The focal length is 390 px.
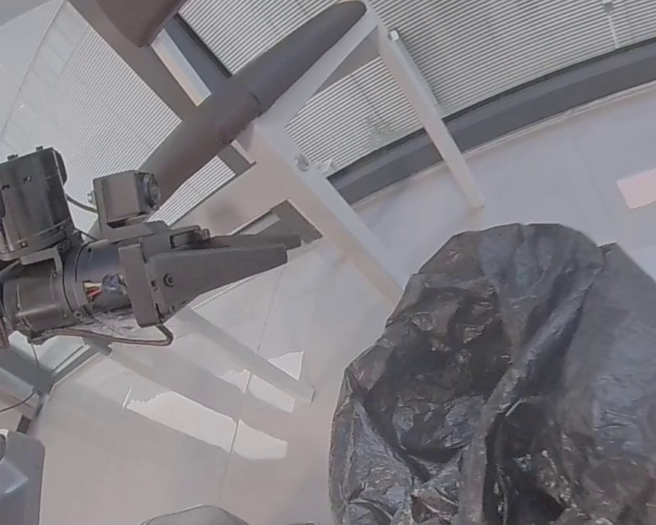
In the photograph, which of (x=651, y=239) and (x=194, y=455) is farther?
(x=194, y=455)

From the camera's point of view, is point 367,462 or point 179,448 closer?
point 367,462

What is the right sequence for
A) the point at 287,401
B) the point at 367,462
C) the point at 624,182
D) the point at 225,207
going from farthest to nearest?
the point at 287,401, the point at 624,182, the point at 225,207, the point at 367,462

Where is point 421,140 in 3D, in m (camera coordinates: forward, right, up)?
(0.910, 0.213, 0.296)

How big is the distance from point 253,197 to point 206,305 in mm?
1082

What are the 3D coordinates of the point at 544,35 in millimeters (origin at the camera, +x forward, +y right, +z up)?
(699, 428, 510)

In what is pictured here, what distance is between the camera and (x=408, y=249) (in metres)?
0.786

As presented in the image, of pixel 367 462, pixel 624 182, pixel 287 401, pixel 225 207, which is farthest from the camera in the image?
pixel 287 401

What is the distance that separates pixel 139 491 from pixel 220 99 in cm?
105.6

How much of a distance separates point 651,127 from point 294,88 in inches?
25.88

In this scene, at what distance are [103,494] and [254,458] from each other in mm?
779

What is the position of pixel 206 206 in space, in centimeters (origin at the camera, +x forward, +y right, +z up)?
(38.5, -11.7, 5.4)

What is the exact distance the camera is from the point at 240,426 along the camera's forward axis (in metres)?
0.798

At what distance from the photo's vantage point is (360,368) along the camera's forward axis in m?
0.311

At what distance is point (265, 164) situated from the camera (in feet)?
1.052

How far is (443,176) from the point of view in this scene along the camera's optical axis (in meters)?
0.874

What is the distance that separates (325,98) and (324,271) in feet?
1.392

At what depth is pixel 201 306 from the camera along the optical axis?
1.371m

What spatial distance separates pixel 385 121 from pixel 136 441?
1149 mm

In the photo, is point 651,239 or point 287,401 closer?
point 651,239

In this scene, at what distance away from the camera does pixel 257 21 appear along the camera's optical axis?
0.829 m

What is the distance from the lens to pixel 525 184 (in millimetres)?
679

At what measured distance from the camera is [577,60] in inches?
27.65
